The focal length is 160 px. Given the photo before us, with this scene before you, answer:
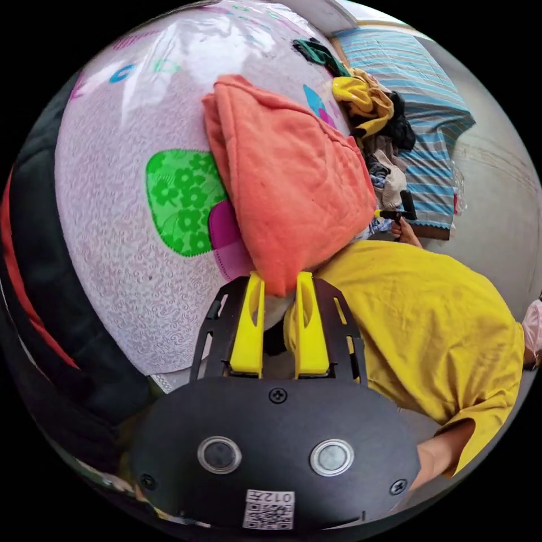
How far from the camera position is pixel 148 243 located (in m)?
0.12

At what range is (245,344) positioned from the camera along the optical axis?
71 mm

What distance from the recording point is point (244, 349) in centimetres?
6.9

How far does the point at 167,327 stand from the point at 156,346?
30mm

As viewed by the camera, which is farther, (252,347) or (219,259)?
(219,259)

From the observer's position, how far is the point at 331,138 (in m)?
0.26

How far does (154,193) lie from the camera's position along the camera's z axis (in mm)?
115

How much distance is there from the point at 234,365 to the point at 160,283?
119 millimetres

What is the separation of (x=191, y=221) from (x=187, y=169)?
6.1cm

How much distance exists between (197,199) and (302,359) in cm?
18.5

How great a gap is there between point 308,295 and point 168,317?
140 mm

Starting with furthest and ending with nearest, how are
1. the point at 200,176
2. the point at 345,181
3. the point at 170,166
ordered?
the point at 345,181
the point at 200,176
the point at 170,166

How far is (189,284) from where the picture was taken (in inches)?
6.31

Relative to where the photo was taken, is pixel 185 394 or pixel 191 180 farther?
pixel 191 180

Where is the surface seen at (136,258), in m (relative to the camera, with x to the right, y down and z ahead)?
(-0.123, -0.016, 0.112)

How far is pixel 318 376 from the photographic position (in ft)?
0.20

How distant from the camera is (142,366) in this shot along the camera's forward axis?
5.26 inches

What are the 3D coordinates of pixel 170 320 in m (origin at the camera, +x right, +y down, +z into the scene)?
(-0.106, 0.047, 0.142)

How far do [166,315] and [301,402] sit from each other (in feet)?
0.49

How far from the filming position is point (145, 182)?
0.10 metres

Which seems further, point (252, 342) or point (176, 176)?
point (176, 176)

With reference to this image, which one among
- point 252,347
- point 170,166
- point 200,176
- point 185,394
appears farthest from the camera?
point 200,176

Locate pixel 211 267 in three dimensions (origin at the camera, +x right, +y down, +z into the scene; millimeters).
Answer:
(-75, -10, 187)
